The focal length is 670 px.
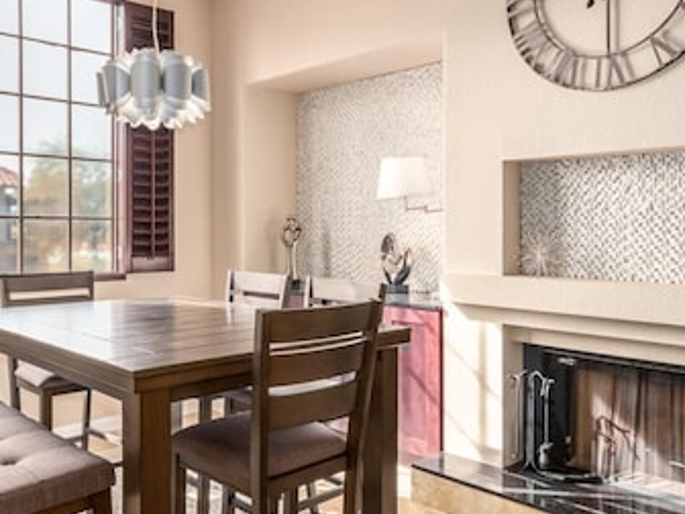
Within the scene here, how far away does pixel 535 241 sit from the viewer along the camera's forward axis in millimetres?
3074

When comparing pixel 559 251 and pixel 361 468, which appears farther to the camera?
pixel 559 251

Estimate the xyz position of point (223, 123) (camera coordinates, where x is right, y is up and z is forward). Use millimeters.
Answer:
(-804, 899, 4420)

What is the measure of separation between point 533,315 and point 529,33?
3.89 ft

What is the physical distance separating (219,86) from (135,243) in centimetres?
123

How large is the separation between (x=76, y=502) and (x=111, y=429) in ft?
8.21

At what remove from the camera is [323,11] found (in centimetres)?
373

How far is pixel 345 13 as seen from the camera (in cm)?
360

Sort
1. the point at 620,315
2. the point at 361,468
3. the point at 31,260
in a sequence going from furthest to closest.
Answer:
the point at 31,260 → the point at 620,315 → the point at 361,468

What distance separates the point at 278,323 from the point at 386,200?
92.4 inches

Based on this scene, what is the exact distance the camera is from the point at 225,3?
14.4ft

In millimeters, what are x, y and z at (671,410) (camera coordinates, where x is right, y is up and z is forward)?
(1286, -599, 2730)

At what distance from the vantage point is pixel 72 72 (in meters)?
3.86

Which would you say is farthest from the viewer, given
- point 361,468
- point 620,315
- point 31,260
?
point 31,260

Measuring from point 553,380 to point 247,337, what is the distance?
1.58m

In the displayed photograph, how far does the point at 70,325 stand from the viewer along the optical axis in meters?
2.27

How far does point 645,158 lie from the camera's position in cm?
277

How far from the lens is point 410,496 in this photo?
3.07 m

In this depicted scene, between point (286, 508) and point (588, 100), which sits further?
point (588, 100)

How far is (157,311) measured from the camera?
8.77 feet

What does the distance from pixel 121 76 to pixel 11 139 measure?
5.96 ft

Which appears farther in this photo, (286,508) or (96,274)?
(96,274)

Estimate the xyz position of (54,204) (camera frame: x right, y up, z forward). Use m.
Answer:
(-1.67, 0.30, 3.78)
